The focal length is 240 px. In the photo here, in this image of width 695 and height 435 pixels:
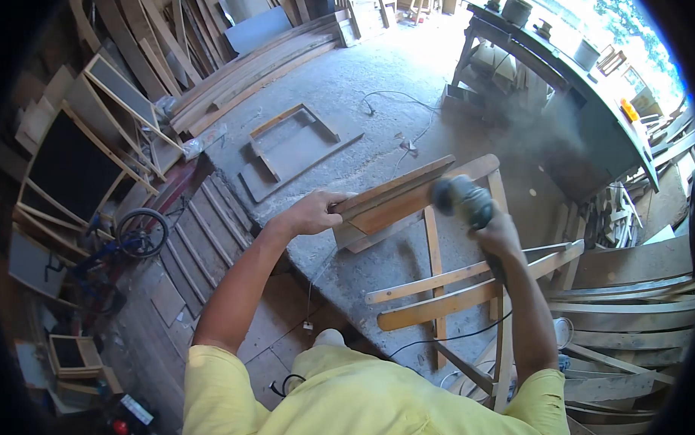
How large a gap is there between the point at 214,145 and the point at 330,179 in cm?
98.5

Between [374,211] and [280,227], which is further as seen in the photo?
[374,211]

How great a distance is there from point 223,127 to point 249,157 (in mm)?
470

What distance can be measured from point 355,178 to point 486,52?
143.2 centimetres

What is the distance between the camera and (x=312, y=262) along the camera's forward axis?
116.7 cm

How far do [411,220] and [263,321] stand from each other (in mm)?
1068

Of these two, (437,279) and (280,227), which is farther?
(437,279)

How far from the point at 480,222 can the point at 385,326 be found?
0.33m

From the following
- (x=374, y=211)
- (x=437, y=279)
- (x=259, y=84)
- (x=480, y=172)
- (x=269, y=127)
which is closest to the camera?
(x=374, y=211)

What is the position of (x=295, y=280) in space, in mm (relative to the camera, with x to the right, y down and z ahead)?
(-323, 387, 1397)

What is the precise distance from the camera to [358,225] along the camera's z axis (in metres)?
0.50

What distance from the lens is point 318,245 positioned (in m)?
1.20

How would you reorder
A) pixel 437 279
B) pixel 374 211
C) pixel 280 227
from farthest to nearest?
1. pixel 437 279
2. pixel 374 211
3. pixel 280 227

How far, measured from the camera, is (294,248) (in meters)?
1.20

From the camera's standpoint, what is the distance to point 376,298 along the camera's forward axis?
998 mm

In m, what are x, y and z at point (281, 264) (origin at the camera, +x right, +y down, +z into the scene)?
(-0.404, 0.285, 1.374)

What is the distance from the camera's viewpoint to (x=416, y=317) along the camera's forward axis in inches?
20.62

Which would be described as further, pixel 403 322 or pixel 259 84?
pixel 259 84

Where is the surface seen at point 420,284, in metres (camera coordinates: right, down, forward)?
(0.323, 0.297, 0.985)

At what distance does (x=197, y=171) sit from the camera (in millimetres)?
1691

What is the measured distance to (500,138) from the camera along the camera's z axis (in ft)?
4.55

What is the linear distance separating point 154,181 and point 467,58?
8.674 feet

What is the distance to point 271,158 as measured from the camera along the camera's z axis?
136.6 centimetres
